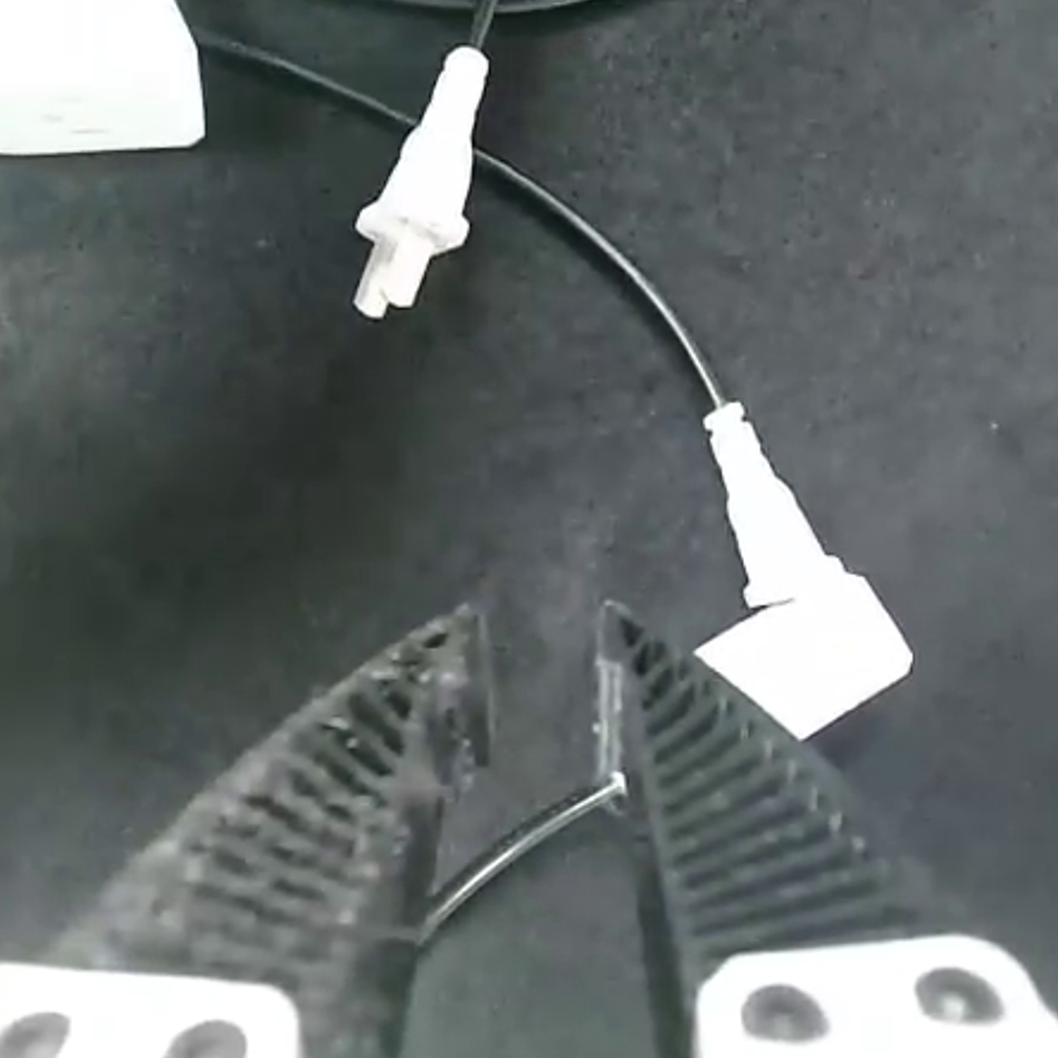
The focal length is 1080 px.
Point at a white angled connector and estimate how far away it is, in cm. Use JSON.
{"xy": [804, 649], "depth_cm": 18.9}
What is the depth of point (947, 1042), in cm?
7.3
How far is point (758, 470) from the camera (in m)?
0.20
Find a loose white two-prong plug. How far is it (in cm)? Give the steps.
Pixel: (418, 187)
Edges: (365, 312), (480, 104)
Size in the image = sqrt((480 - 365)^2 + (312 - 104)^2) = 238 px
Physical size ≈ 4.5 cm
Distance = focal length * physical size / size in the image = 1080 * 4.5 / 238 = 20.4 cm
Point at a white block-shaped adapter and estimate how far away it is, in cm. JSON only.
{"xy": [32, 79], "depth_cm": 17.6}
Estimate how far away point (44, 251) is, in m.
0.20
